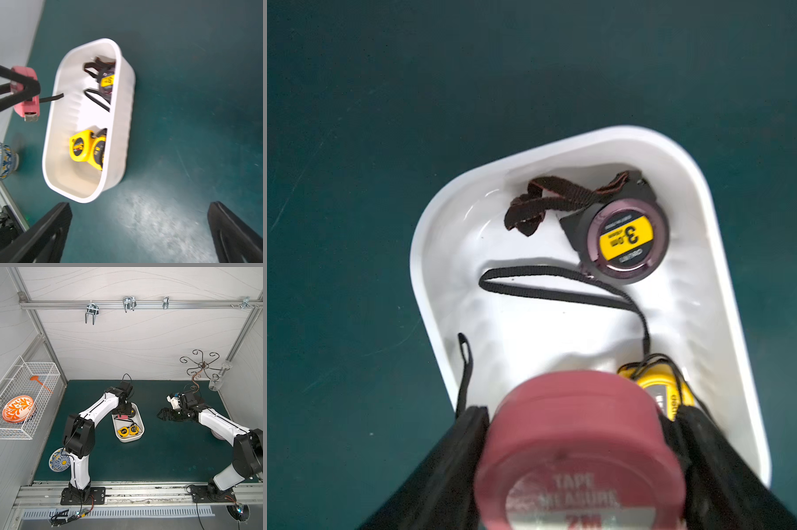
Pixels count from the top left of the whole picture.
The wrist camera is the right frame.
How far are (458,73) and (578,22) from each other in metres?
0.089

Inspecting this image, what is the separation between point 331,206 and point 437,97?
3.97 inches

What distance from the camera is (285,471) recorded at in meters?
0.258

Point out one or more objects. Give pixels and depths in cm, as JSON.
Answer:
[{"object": "yellow label", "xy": [627, 239], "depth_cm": 17.8}, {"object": "pink tape measure", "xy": [578, 449], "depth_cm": 6.8}, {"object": "storage box", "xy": [720, 257], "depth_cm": 14.6}]

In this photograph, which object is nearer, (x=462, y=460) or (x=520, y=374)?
(x=462, y=460)

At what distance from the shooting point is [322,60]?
218 mm

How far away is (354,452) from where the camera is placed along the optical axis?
25.2 cm

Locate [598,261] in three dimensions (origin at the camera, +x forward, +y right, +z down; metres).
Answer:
(0.182, 0.043, -0.002)

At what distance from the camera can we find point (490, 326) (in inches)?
8.84

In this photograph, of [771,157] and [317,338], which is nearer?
[771,157]

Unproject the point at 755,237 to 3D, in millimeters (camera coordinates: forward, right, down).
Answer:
(203, 174, -20)

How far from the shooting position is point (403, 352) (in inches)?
9.37

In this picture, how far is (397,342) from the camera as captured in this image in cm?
23.8

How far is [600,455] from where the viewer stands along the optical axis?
6.7 centimetres

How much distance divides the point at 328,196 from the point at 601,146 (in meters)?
0.189

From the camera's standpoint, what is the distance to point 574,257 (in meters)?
0.216

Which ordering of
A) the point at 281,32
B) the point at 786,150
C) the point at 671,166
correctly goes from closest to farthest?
1. the point at 671,166
2. the point at 786,150
3. the point at 281,32

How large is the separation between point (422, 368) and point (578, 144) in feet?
0.614
